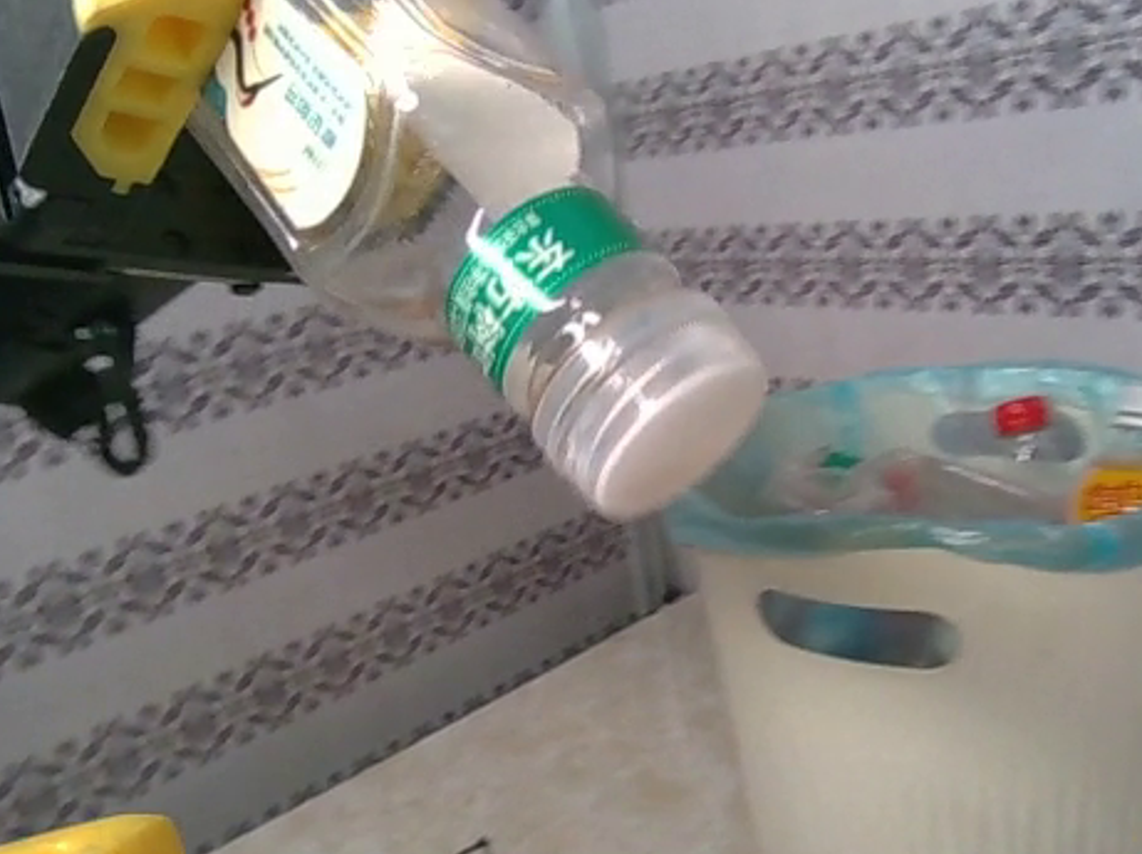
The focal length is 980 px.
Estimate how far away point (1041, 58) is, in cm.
62.1
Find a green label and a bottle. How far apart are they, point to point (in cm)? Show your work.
Green label: at (521, 263), depth ~ 16.8 cm
Bottle: at (382, 112), depth ~ 17.0 cm
Difference in the image plane ~ 3.7 cm
Depth difference = 17.0 - 16.8 = 0.2 cm
Straight-line distance = sqrt(difference in the image plane**2 + depth difference**2) = sqrt(3.7**2 + 0.2**2) = 3.7 cm
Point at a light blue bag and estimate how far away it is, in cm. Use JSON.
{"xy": [878, 412], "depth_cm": 57.6}
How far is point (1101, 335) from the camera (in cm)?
65.2
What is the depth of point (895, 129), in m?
0.714
